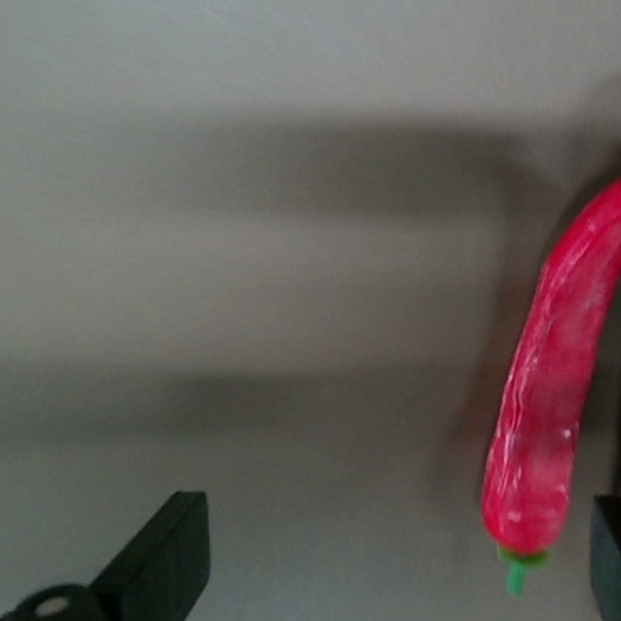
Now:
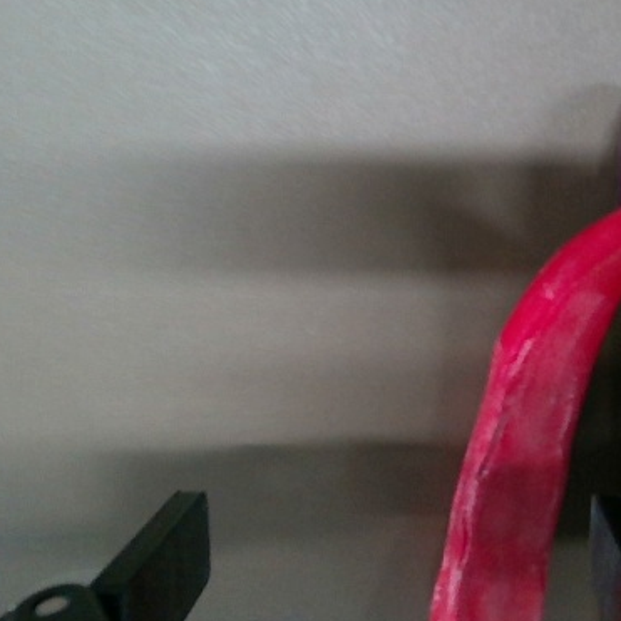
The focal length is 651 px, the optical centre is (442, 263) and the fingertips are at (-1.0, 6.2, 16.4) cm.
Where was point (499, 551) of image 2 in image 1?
[543, 420]
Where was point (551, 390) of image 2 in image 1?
[586, 298]
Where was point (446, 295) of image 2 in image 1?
[505, 229]
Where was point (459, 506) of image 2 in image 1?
[511, 385]
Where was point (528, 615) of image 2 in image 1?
[563, 466]
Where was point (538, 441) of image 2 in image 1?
[574, 337]
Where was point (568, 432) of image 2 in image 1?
[596, 331]
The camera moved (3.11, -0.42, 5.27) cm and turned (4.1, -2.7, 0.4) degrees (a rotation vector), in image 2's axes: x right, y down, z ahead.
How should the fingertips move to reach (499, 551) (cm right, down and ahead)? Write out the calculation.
Same point in image 1: (543, 420)
Lens distortion: small
Corrected for the turn = (543, 420) rotated by (-4.1, 2.7, -0.4) degrees = (578, 471)
Disparity in y = 471 - 551 = -80 px
Pixels from centre = 471 - 263 = 208 px
Depth = (focal length · move down - pixels from centre · move ahead) / disparity = (651 · (-0.42) - 208 · 5.27) / (-80) = (-273.42 - 1096.16) / (-80) = -1369.58 / (-80) = 17.1 cm
Right of the camera = (x - centre x) · depth / focal length = (499 - 442) · 17.1 / 651 = 1.5 cm
Down from the camera = (y - centre y) · depth / focal length = (551 - 263) · 17.1 / 651 = 7.6 cm
From the fingertips = (right, down, depth) - fingertips = (1.5, 7.6, 17.1) - (-1.0, 6.2, 16.4) = (2.5, 1.4, 0.7) cm
Is that point where the fingertips would close? maybe
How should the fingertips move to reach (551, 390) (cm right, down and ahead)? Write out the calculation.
Same point in image 1: (586, 298)
Lens distortion: small
Corrected for the turn = (586, 298) rotated by (-4.1, 2.7, -0.4) degrees = (620, 345)
Disparity in x = 620 - 551 = 69 px
Pixels from centre = 620 - 442 = 178 px
Depth = (focal length · move right - pixels from centre · move ahead) / disparity = (651 · 3.11 - 178 · 5.27) / 69 = (2024.61 - 938.06) / 69 = 1086.55 / 69 = 15.7 cm
Right of the camera = (x - centre x) · depth / focal length = (551 - 442) · 15.7 / 651 = 2.6 cm
Down from the camera = (y - centre y) · depth / focal length = (390 - 263) · 15.7 / 651 = 3.1 cm
From the fingertips = (right, down, depth) - fingertips = (2.6, 3.1, 15.7) - (-1.0, 6.2, 16.4) = (3.6, -3.1, -0.7) cm
Is that point where the fingertips would close? no
